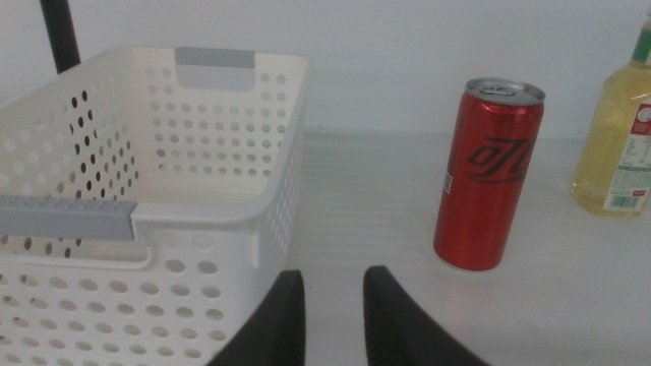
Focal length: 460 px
Query: What is the longest measurement of the can (centimetres)? Digits only.
Result: 14.9
Query: Along the viewing direction, how far away is the dark post (centimetres)? Digits only.
Result: 39.3
Query: What's the depth of the can in this frame (centimetres)? Digits only.
Result: 32.6
